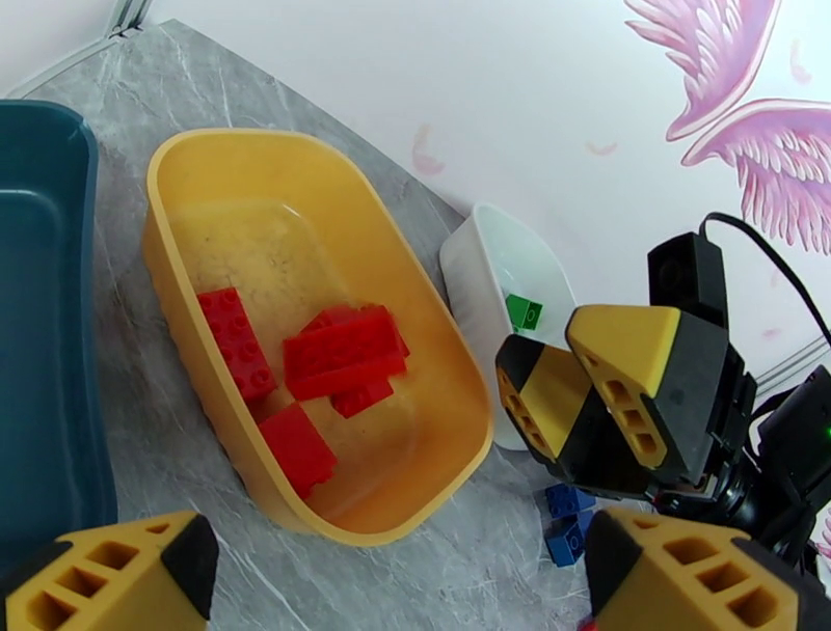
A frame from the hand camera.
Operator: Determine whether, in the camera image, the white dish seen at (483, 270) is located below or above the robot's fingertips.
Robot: above
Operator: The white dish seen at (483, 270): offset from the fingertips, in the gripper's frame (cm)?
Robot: 6.7 centimeters right, 4.2 centimeters down, 28.7 centimeters forward
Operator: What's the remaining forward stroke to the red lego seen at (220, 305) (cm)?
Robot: 14.8 centimeters
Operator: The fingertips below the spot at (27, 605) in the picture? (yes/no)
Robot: no
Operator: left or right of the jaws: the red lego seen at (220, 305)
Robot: left
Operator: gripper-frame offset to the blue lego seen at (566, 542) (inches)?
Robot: 5.6 inches right, 9.2 inches down, 5.7 inches forward
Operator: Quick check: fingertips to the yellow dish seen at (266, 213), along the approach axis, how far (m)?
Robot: 0.251 meters
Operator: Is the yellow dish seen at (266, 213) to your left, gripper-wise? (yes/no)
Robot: yes
